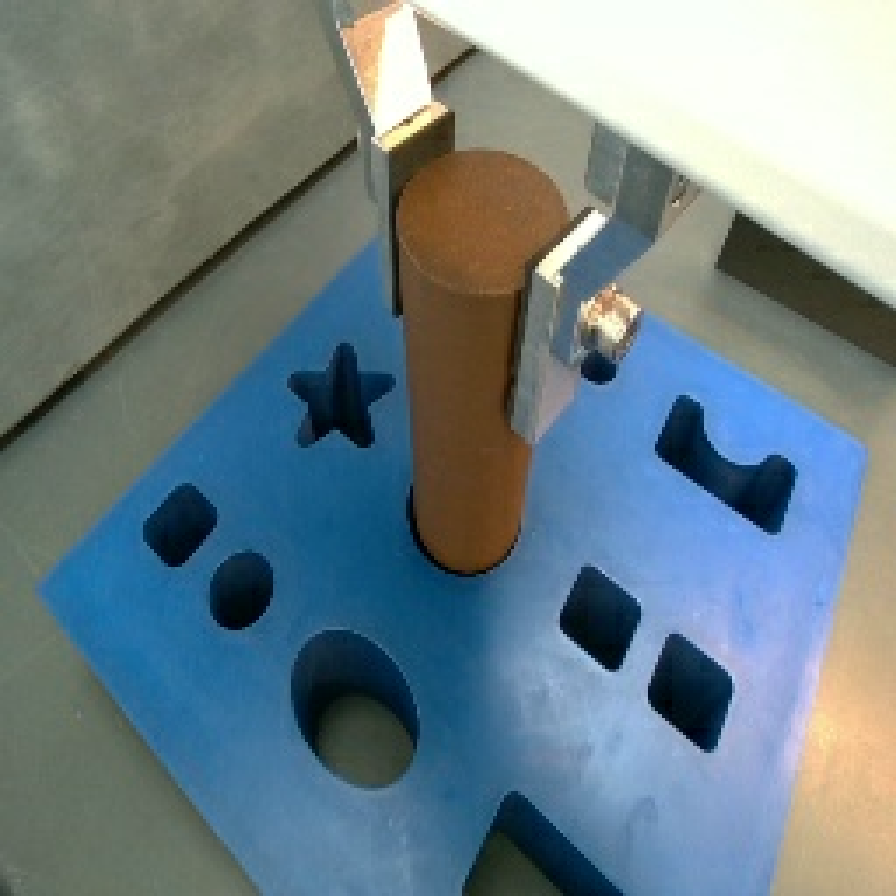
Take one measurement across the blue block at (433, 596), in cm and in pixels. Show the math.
Physical size ≈ 25.2 cm
Opposite edges: (105, 521), (814, 683)
Apparent size = sqrt((814 - 105)^2 + (683 - 521)^2) = 727 px
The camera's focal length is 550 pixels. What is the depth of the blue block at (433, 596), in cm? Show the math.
Distance from the camera = focal length * physical size / apparent size = 550 * 25.2 / 727 = 19.1 cm
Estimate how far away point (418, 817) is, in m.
0.16
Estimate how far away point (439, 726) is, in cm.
17.1
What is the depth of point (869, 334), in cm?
31.4
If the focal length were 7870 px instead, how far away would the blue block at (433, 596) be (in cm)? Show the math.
Distance from the camera = focal length * physical size / apparent size = 7870 * 25.2 / 727 = 272.8 cm
